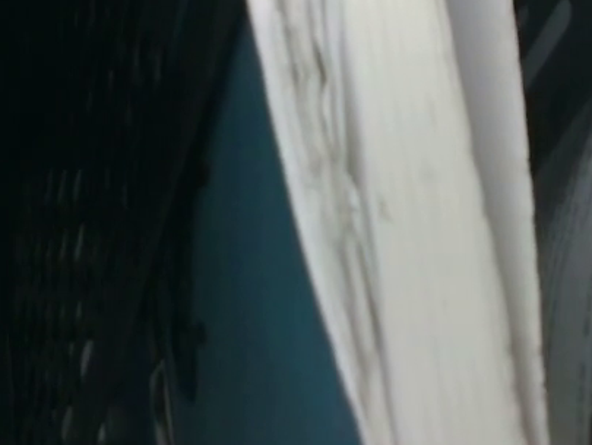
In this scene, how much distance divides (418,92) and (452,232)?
0.015 m

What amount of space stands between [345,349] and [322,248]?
0.42 inches

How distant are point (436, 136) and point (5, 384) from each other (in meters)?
0.253

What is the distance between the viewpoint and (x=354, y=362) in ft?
0.297

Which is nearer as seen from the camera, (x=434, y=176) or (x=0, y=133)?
(x=434, y=176)

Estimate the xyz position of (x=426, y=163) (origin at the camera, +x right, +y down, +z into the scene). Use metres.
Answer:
(0.013, -0.006, 0.091)

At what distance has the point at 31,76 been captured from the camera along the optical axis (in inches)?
9.73

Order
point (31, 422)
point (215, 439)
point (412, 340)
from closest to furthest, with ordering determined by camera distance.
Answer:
1. point (412, 340)
2. point (215, 439)
3. point (31, 422)

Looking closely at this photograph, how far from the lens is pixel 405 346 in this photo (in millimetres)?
88

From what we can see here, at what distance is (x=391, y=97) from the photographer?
0.092 metres

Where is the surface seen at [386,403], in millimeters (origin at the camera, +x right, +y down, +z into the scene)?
(9, 18, 88)

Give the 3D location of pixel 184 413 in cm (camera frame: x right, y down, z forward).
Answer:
(-2.2, 3.8, 17.5)

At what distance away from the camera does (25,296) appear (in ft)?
0.933

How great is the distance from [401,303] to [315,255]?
0.011 metres

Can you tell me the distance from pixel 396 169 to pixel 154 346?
0.374 feet

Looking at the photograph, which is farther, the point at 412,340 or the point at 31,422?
the point at 31,422

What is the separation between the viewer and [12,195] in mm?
294

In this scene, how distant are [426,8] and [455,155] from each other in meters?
0.016

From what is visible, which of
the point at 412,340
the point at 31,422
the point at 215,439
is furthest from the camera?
the point at 31,422

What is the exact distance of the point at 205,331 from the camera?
0.509 feet

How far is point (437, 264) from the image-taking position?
0.089 meters

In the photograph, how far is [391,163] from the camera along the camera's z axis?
9.1 cm

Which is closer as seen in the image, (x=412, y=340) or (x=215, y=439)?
(x=412, y=340)
